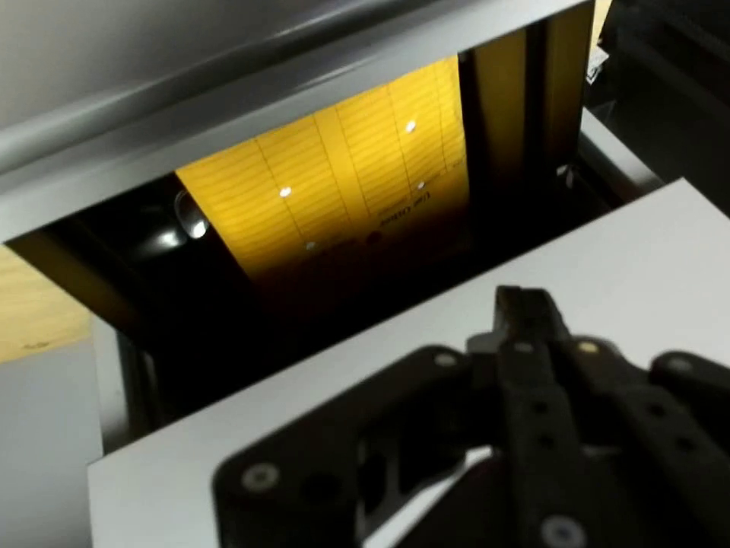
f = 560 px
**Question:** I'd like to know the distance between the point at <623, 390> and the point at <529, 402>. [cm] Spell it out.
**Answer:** two centimetres

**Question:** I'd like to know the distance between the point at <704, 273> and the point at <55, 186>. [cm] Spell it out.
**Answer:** thirty-one centimetres

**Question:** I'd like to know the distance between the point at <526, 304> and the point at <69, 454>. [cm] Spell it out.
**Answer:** seventy-three centimetres

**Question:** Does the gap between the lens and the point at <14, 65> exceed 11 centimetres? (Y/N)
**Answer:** Y

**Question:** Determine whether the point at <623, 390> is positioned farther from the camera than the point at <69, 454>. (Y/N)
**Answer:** N

